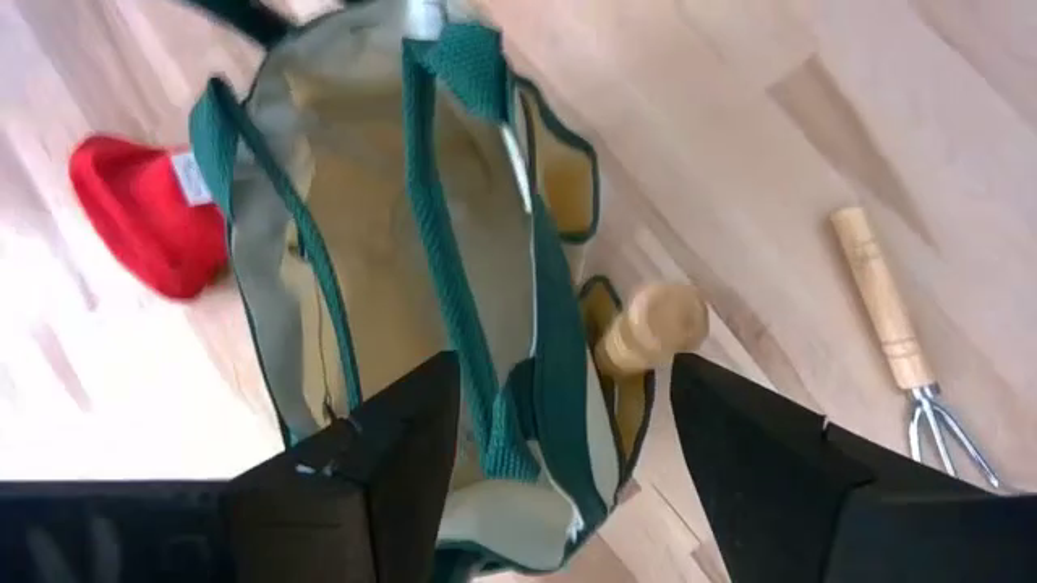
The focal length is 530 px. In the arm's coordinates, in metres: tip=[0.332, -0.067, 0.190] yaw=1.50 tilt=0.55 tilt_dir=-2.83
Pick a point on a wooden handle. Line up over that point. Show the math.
Wooden handle: at (872, 276)
Where the gripper would land: (595, 385)
Offset right in the picture ~ 0.126 m
Offset up in the picture ~ 0.051 m
Picture right, in the arm's axes = (cos(yaw), sin(yaw)) = (cos(1.50), sin(1.50)) = (0.071, 0.997)
Picture up, in the arm's axes = (-sin(yaw), cos(yaw)) = (-0.997, 0.071)
Move = offset right * picture right + offset up * picture up = 0.126 * (0.071, 0.997) + 0.051 * (-0.997, 0.071) = (-0.042, 0.129) m
New position = tip + move = (0.332, -0.067) + (-0.042, 0.129) = (0.290, 0.062) m
Distance to move = sqrt((-0.042)**2 + 0.129**2) = 0.136 m
Lined up to begin with (within 0.02 m)? 0.136 >= 0.02, so no
